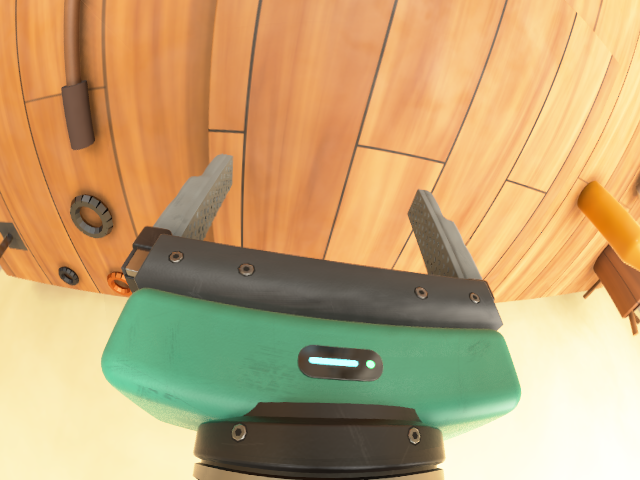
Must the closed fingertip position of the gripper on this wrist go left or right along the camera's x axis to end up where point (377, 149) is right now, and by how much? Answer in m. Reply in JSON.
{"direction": "right", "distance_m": 0.045}

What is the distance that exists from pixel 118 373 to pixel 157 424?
0.440 metres

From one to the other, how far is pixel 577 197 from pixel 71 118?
0.721 metres

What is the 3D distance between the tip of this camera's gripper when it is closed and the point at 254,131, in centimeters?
8.4

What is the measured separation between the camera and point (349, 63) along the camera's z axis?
170 mm

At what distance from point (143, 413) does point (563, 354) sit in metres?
1.030

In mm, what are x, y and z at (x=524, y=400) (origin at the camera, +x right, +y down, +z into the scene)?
(471, 370, 444)

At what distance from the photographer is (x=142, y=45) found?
16.5 centimetres

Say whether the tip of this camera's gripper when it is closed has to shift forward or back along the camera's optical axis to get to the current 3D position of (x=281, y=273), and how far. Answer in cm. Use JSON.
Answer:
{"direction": "back", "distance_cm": 8.8}

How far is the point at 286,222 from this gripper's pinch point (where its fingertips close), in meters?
0.113

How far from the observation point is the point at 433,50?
164 mm

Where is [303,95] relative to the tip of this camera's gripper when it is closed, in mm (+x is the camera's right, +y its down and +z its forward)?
(-15, -73, 23)

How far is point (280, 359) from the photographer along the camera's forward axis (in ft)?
0.180

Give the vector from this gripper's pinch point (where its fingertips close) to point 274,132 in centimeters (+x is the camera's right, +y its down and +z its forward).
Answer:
(-3.8, -5.1, 4.2)

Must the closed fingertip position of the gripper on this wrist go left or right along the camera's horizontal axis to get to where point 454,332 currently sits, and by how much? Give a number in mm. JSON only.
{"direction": "right", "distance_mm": 34}

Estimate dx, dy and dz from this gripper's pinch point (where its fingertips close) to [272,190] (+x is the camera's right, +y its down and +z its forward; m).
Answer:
(-0.045, -0.011, 0.079)

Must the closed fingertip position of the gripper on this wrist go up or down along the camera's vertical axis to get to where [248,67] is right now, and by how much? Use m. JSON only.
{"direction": "up", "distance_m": 0.088}

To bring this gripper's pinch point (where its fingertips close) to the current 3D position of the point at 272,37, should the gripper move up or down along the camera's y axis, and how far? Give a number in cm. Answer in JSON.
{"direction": "up", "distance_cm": 10.4}

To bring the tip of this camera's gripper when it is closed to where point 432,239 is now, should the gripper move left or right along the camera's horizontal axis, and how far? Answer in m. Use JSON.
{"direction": "right", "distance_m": 0.054}

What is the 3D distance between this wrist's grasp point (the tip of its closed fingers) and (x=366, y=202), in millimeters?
108
